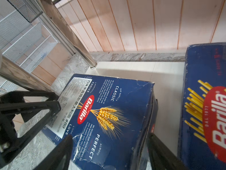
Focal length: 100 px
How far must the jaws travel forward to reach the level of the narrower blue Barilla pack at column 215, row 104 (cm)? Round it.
4 centimeters.
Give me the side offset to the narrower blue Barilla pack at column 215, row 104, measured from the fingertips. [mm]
135 millimeters to the right.
